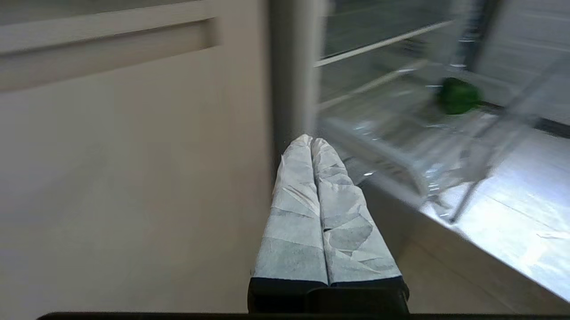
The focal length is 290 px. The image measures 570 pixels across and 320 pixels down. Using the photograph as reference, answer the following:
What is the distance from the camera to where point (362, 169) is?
54.8 cm

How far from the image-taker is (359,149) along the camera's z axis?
19.97 inches
